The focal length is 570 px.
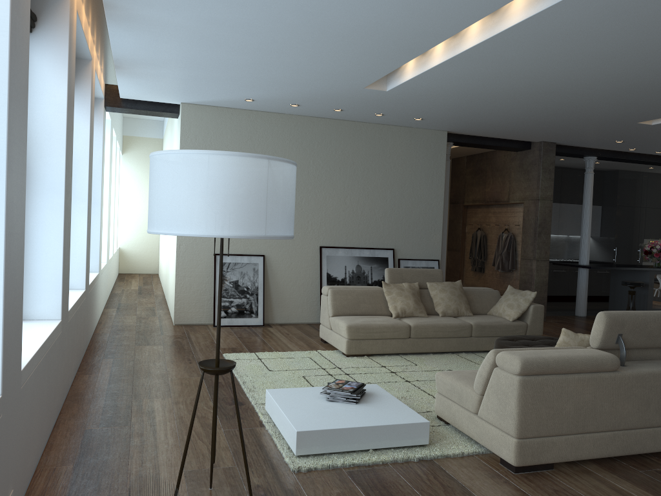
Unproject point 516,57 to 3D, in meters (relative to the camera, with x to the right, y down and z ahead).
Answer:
(1.65, -1.69, 5.08)

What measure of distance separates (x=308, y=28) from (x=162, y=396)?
3173 mm

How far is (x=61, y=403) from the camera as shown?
4227mm

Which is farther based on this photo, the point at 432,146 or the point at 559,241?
the point at 559,241

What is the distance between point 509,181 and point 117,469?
868 centimetres

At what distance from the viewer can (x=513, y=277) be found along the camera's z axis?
404 inches

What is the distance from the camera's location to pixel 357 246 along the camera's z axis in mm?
8538

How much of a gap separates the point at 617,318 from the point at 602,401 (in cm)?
57

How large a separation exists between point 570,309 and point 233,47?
8902 millimetres

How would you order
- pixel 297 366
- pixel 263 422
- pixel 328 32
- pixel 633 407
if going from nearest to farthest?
pixel 633 407
pixel 263 422
pixel 328 32
pixel 297 366

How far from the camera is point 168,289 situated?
31.4 feet

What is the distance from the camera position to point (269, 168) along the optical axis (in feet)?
8.29

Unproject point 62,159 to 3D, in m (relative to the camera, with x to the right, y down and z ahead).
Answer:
(-1.89, -0.63, 4.04)

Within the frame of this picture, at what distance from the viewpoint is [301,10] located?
4196 mm

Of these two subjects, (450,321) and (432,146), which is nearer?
(450,321)

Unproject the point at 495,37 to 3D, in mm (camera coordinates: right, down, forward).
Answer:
(1318, -1685, 4576)

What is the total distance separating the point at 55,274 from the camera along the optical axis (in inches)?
160

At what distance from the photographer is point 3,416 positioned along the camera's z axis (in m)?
2.38

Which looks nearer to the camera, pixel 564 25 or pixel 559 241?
pixel 564 25

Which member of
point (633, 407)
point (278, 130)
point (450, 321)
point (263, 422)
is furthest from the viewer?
point (278, 130)

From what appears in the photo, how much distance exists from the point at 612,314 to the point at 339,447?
199 centimetres

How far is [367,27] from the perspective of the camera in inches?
176

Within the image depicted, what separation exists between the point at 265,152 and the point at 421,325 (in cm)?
334
